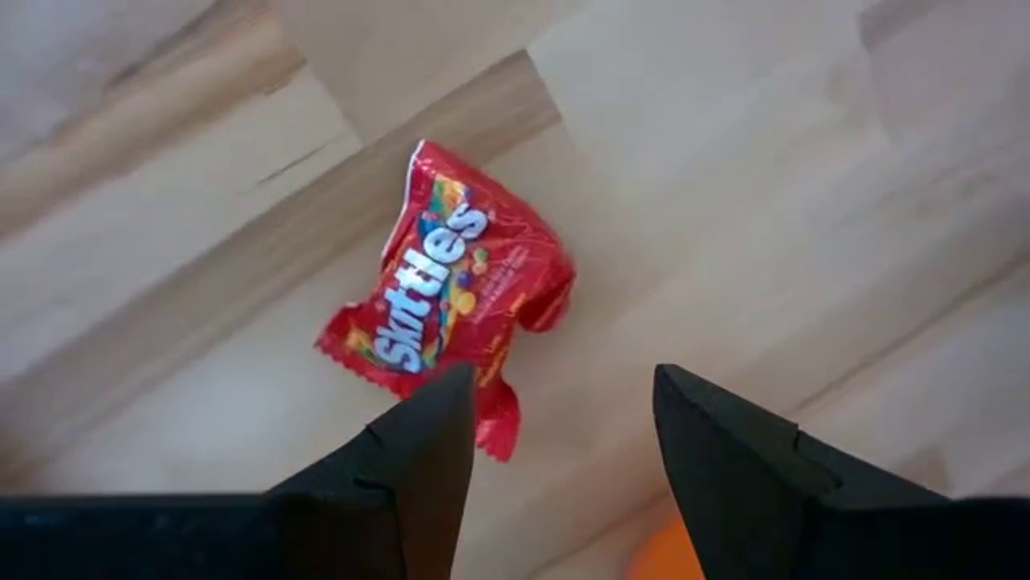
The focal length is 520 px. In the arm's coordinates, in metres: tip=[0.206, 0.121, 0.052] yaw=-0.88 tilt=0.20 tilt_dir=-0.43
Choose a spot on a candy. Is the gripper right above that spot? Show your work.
Candy: pixel (456, 300)
Where the gripper would land: (532, 330)
Offset right in the image ≈ -0.020 m
Offset up in the image ≈ 0.010 m
Image right, in the arm's axes = (cos(yaw), sin(yaw)) = (cos(-0.88), sin(-0.88)) = (0.637, -0.771)
Image up, in the arm's axes = (-sin(yaw), cos(yaw)) = (0.771, 0.637)
Move = offset right · image right + offset up · image up = -0.020 · (0.637, -0.771) + 0.010 · (0.771, 0.637) = (-0.005, 0.022) m
Goal = tip + move = (0.206, 0.121) + (-0.005, 0.022) = (0.201, 0.143) m
Length of the move = √((-0.005)² + 0.022²) = 0.023 m
Lined up (within 0.02 m)? 0.023 ≥ 0.02, so no
